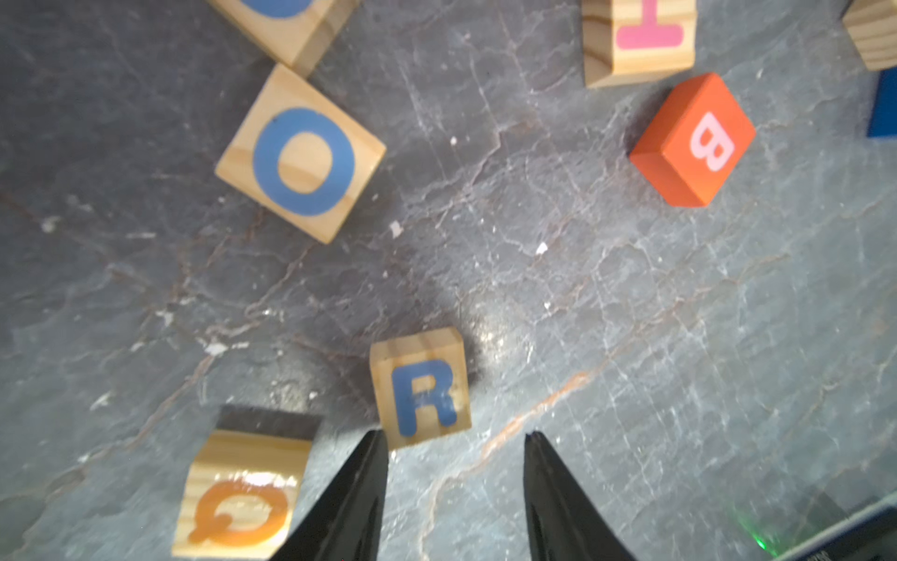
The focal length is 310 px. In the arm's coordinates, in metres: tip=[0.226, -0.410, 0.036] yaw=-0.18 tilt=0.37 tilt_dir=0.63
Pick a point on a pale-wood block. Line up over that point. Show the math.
Pale-wood block: at (418, 367)
Spot straight below the gripper: (448, 438)
Gap right in the image ~ -0.008 m
Gap up in the image ~ 0.023 m
Image right, in the arm's axes = (cos(yaw), sin(yaw)) = (cos(-0.18), sin(-0.18)) = (0.984, -0.179)
Image up, in the arm's axes = (-sin(yaw), cos(yaw)) = (0.179, 0.984)
Move = gap right * image right + gap up * image up = -0.008 * (0.984, -0.179) + 0.023 * (0.179, 0.984) = (-0.004, 0.024) m
Goal = tip + move = (0.226, -0.410) + (-0.004, 0.024) = (0.222, -0.386) m
Distance to move = sqrt((-0.004)**2 + 0.024**2) = 0.024 m
Lined up before the move (within 0.02 m)? 0.024 >= 0.02, so no
